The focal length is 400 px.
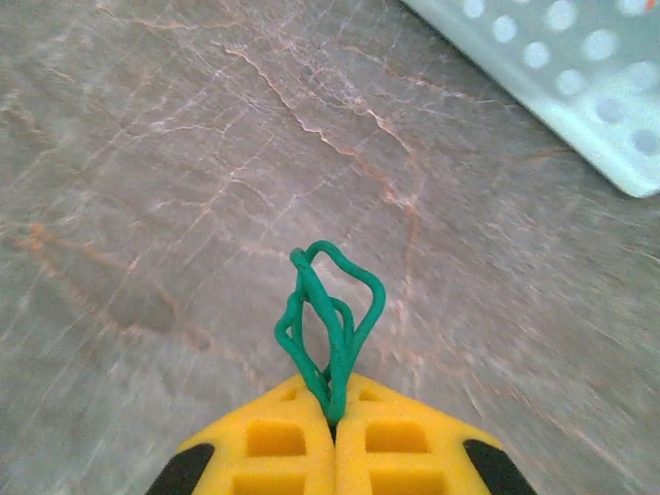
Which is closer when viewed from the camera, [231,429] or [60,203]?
[231,429]

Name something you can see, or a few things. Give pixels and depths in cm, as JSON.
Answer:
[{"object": "grey marbled worktop", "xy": [154, 154], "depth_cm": 14.4}]

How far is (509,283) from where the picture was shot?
0.131 metres

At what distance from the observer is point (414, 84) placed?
6.25 inches

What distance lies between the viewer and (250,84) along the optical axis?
0.512ft

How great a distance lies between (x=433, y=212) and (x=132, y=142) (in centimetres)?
11.1

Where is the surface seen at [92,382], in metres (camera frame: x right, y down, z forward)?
(-0.070, 0.040, 0.116)

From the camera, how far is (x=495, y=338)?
0.124m

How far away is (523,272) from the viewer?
0.434 ft

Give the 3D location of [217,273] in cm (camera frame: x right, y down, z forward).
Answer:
(-3.7, 0.9, 12.9)

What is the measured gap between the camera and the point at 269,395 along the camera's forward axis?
0.264 ft

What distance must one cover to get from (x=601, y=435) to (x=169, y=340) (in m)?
0.130

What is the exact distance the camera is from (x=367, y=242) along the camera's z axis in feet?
0.440

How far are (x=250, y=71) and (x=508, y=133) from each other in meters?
0.103

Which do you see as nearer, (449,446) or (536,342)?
(449,446)

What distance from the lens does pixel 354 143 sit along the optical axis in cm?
14.8

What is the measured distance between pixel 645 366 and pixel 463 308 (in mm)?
57

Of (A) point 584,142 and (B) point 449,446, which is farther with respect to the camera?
(A) point 584,142
